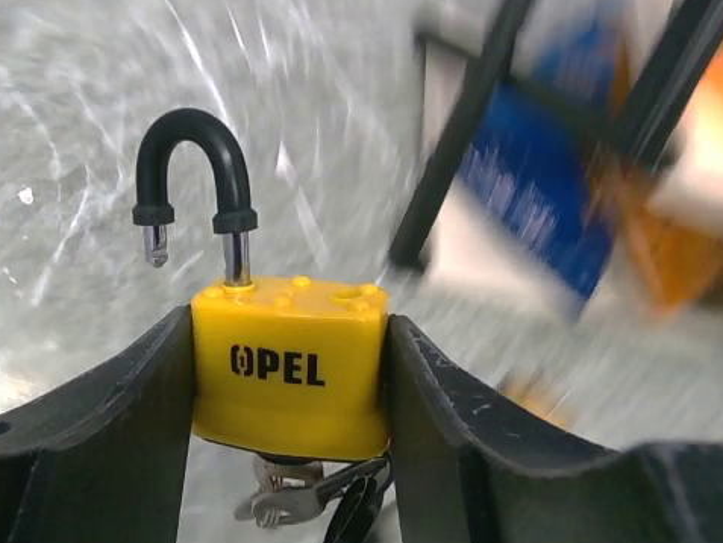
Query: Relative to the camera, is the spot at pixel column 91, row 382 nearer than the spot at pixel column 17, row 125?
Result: yes
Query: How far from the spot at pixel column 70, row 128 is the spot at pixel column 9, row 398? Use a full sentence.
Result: The spot at pixel column 9, row 398 and the spot at pixel column 70, row 128 sit about 17.3 cm from each other.
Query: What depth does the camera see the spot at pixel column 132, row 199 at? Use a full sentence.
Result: The distance from the camera to the spot at pixel column 132, row 199 comes out to 38.1 cm.
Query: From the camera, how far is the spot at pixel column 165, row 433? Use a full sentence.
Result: Measured from the camera, the spot at pixel column 165, row 433 is 10.5 cm away.
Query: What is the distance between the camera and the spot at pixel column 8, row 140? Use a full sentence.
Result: The z-distance from the camera to the spot at pixel column 8, row 140 is 35.3 cm.
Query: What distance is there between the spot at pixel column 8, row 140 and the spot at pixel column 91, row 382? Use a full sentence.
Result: distance from the spot at pixel column 8, row 140 to the spot at pixel column 91, row 382 is roughly 32.9 cm
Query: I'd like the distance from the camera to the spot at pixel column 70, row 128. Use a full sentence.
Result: Along the camera's viewing axis, the spot at pixel column 70, row 128 is 37.2 cm out.
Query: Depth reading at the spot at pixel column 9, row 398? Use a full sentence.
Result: The z-distance from the camera to the spot at pixel column 9, row 398 is 32.3 cm.
